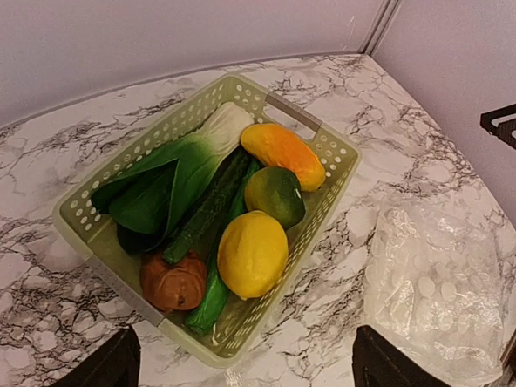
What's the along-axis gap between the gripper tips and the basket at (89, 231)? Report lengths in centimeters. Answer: 18.8 centimeters
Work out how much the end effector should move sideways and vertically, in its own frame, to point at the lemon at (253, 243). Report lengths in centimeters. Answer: right 0.8 centimeters, down 6.1 centimeters
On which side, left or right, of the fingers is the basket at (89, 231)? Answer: left
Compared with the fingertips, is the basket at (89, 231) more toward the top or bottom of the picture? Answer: top
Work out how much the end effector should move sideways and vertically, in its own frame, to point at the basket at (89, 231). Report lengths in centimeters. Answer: left 17.2 centimeters, down 7.4 centimeters
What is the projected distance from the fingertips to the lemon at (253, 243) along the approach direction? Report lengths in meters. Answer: 0.154 meters
